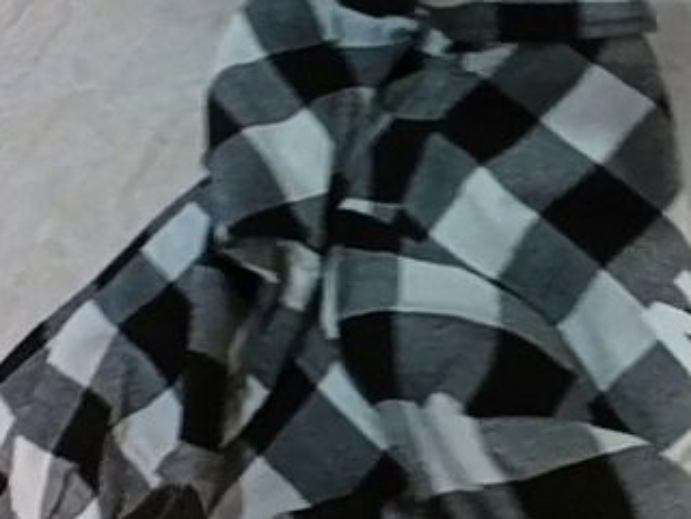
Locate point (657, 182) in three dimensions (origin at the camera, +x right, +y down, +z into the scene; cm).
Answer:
(12.8, -3.0, 28.3)

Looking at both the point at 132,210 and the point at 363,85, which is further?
the point at 132,210

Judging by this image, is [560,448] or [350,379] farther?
[350,379]

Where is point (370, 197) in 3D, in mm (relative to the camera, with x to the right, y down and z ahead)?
(11, -27, 318)

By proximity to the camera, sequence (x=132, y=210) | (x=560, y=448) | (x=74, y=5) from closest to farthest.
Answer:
(x=560, y=448) → (x=132, y=210) → (x=74, y=5)

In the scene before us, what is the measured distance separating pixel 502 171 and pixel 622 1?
9.5cm

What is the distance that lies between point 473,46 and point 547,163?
0.069 meters

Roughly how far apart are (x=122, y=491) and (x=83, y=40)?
285 millimetres

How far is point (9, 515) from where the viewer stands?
32.6 centimetres

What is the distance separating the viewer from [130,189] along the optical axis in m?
0.390

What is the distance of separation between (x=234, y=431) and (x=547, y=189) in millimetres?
168

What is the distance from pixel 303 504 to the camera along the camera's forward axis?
30.4 cm

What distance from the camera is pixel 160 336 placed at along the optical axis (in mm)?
340

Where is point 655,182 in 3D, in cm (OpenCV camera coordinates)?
(12.7, -3.0, 28.3)

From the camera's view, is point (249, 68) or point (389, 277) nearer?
point (389, 277)

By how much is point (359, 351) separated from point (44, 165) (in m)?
0.247

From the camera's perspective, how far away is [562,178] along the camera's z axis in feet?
0.961

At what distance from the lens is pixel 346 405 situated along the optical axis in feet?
1.011

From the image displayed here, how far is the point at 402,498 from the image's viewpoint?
0.261 meters

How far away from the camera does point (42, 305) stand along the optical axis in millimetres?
379

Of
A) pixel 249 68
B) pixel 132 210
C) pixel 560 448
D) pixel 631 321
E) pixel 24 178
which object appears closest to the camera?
pixel 560 448

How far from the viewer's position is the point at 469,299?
0.291 meters

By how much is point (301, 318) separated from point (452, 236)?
73 mm
